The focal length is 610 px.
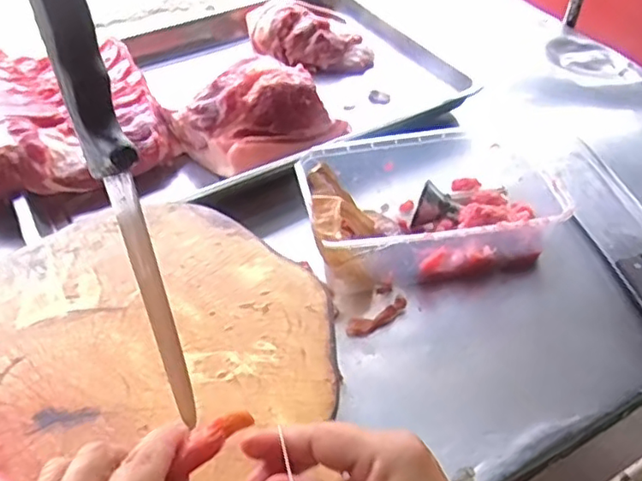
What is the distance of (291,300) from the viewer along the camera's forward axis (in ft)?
1.607

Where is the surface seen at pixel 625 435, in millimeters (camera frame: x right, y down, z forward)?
(558, 357, 1122)

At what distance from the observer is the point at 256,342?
46.2 centimetres

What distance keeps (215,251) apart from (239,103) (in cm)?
24.6

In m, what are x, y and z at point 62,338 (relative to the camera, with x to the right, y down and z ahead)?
(-0.195, 0.074, 0.463)

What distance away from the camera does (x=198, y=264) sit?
518mm

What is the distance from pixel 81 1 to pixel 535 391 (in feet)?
1.552

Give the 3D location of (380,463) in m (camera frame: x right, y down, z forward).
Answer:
(0.027, 0.102, 0.281)

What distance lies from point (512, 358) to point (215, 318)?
11.10 inches

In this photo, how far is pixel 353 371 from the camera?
0.553m

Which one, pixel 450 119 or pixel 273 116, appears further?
pixel 450 119

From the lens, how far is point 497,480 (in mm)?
485

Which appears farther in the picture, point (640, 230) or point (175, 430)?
point (640, 230)

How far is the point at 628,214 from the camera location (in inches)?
26.50

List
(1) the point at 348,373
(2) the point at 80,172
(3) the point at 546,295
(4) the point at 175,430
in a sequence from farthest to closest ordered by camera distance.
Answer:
(2) the point at 80,172 → (3) the point at 546,295 → (1) the point at 348,373 → (4) the point at 175,430

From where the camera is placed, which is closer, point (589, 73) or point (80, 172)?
point (80, 172)

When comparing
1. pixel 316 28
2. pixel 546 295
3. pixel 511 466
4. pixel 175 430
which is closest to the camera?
pixel 175 430

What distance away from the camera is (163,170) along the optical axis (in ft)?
2.492

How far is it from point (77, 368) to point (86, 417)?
0.043 meters

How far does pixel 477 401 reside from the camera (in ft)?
1.775

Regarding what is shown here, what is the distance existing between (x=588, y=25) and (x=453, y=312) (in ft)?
5.055

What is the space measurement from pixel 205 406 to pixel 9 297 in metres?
0.197

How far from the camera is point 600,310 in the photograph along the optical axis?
0.604 meters
